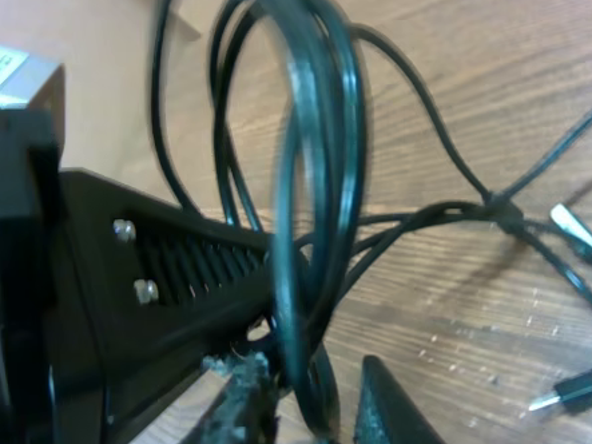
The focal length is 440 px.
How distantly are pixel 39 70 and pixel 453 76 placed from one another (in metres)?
0.279

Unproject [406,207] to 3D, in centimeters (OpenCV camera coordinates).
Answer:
(7.8, -1.0, 30.1)

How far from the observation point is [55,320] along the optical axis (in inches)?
3.62

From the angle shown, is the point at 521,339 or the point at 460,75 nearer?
the point at 521,339

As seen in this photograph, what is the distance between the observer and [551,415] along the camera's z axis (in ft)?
0.620

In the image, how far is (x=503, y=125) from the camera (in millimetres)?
274

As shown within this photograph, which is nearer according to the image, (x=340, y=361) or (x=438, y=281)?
(x=438, y=281)

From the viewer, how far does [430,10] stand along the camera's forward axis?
0.381 m

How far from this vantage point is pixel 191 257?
134 mm

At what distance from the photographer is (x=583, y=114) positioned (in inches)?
9.35

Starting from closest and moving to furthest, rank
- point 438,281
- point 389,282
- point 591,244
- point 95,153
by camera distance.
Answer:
point 591,244 < point 438,281 < point 389,282 < point 95,153

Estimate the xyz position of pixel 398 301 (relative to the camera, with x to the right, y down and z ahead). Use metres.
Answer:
(0.066, 0.050, 0.272)

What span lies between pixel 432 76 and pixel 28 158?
0.316 m

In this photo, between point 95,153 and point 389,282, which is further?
point 95,153

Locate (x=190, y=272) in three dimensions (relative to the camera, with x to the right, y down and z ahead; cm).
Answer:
(-3.0, 1.4, 12.8)

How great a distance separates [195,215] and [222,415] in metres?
0.082

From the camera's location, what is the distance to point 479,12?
0.336 meters

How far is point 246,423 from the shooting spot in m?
0.065

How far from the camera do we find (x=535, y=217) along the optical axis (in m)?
0.233

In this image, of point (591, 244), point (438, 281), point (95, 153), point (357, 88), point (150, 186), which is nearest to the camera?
point (357, 88)

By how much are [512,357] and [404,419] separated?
0.177 metres

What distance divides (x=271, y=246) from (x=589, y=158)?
0.189m

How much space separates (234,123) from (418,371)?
0.417 meters
